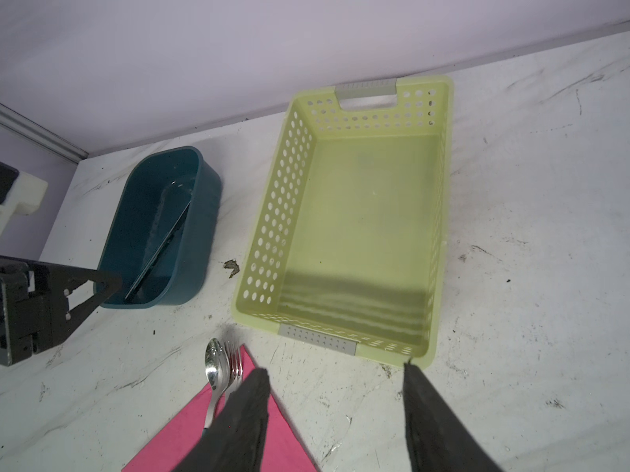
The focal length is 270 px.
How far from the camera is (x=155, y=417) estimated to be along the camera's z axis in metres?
0.388

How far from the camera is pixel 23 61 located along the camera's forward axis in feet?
1.630

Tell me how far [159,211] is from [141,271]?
108 mm

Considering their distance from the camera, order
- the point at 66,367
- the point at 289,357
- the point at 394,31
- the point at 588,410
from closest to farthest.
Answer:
the point at 588,410 < the point at 289,357 < the point at 394,31 < the point at 66,367

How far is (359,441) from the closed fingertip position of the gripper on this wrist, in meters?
0.249

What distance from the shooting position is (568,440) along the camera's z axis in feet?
0.734

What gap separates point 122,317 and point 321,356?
1.185 ft

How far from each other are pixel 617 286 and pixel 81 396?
719 millimetres

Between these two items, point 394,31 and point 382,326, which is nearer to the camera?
point 382,326

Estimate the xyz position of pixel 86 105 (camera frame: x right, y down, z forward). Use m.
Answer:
(-0.477, -0.257, 0.578)

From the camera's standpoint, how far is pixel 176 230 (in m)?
0.484

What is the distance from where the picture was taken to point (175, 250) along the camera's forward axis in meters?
0.471

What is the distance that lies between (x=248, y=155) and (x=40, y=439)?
0.537 meters

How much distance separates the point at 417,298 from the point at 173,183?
48.0 centimetres

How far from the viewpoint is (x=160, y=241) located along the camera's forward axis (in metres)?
0.491

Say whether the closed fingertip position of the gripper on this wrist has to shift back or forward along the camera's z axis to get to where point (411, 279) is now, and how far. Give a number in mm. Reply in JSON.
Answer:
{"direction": "forward", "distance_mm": 216}

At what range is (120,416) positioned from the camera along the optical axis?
1.346 ft

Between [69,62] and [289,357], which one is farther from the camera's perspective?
[69,62]

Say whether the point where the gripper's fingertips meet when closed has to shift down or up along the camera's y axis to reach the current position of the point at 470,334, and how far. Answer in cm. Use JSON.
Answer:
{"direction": "down", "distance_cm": 5.0}

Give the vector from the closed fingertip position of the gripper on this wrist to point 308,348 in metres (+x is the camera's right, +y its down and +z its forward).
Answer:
(-0.012, 0.084, 0.241)

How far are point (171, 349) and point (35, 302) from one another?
216mm

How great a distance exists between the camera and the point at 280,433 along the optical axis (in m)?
0.313

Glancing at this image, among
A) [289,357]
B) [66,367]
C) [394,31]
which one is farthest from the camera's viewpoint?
[66,367]

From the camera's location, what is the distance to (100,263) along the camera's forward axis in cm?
43.5

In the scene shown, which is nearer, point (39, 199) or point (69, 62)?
point (39, 199)

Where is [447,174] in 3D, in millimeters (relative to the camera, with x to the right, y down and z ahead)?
(131, -57, 253)

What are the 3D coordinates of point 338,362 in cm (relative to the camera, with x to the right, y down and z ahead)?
(2.8, 14.0, 31.7)
